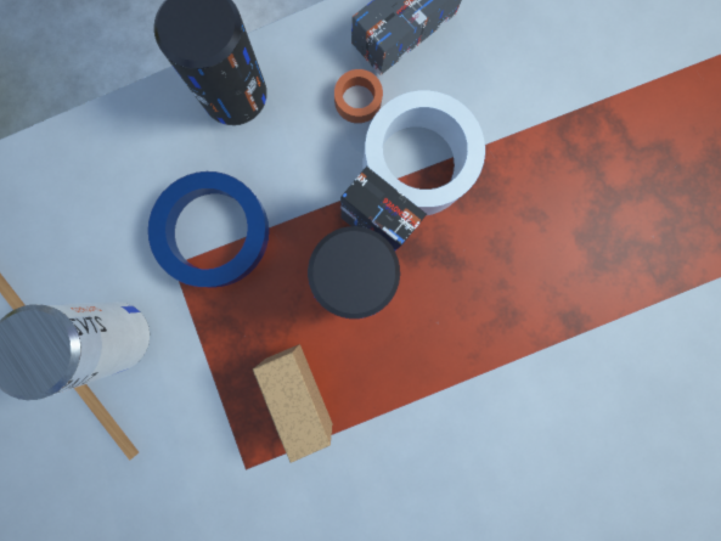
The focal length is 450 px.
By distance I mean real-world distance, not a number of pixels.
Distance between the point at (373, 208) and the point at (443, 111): 13 cm
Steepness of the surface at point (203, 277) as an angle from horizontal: 0 degrees
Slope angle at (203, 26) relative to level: 0 degrees
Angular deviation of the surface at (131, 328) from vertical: 0 degrees
